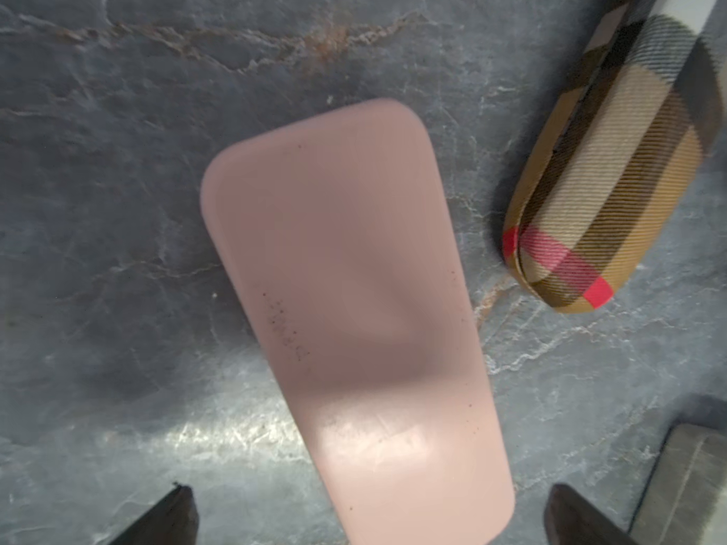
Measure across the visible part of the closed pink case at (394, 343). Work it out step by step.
True span ≈ 6.5 cm
Edges: (278, 385), (474, 316)
Apparent span = √((474 - 278)² + (385 - 316)²) = 208 px
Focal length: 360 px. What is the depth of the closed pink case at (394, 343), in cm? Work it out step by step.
Depth = focal length · true span / apparent span = 360 · 6.5 / 208 = 11.2 cm
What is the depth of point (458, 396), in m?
0.12
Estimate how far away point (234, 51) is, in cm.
10.9
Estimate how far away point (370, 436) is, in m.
0.11
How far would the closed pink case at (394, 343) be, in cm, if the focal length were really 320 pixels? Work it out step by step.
Depth = focal length · true span / apparent span = 320 · 6.5 / 208 = 10.0 cm
